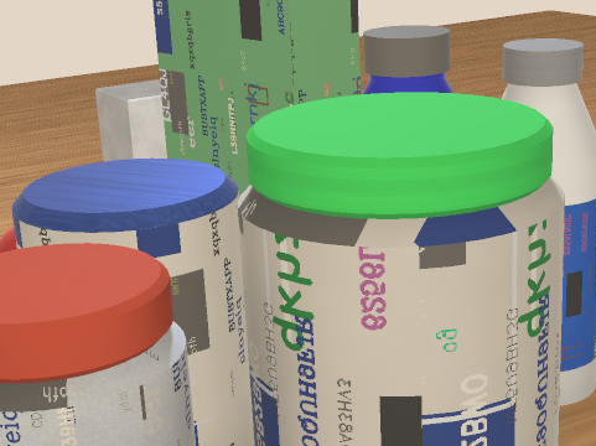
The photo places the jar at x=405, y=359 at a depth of 276 millimeters.
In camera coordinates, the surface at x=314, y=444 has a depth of 293 millimeters.
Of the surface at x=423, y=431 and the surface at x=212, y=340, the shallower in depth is the surface at x=423, y=431.
